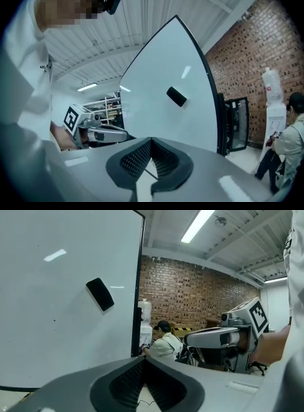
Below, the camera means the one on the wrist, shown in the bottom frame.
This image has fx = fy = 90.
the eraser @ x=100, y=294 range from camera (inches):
11.9
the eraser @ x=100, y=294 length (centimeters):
11.5
